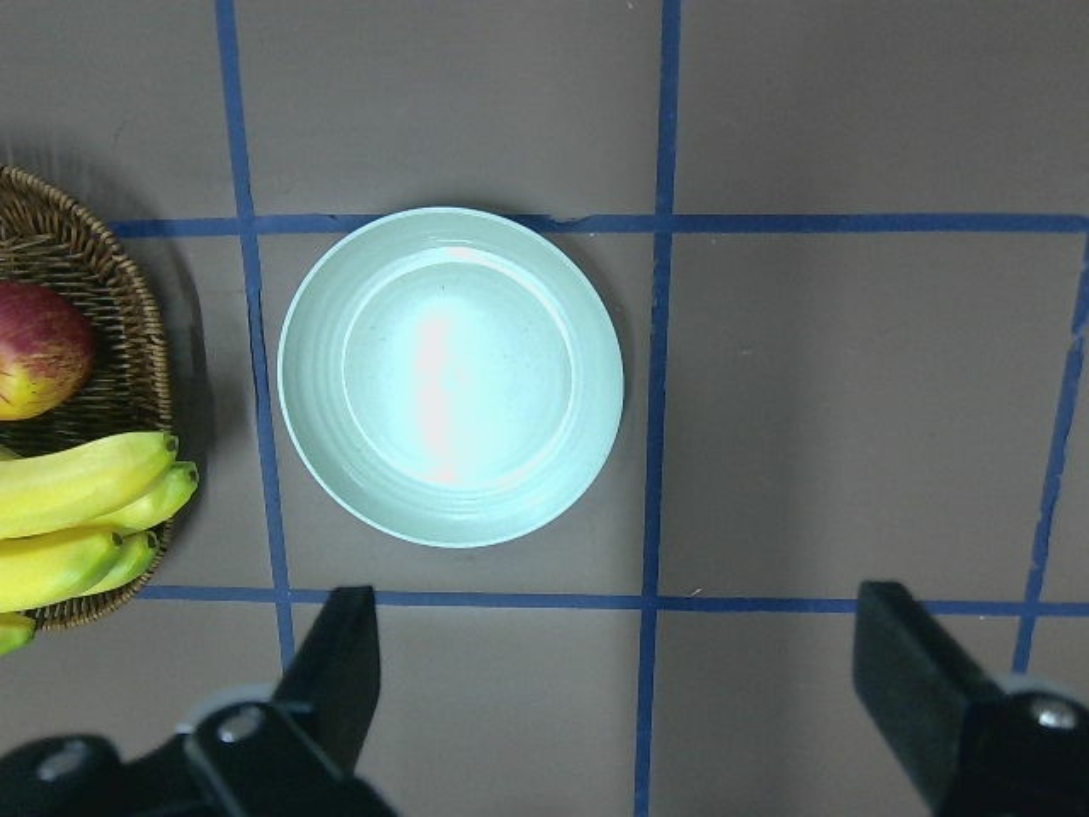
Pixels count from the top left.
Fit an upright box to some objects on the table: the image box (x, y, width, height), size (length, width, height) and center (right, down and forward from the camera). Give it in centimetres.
light green plate: [277, 208, 346, 340]; [19.5, 19.0, 2.3]; [-5.3, -1.4, 46.6] cm

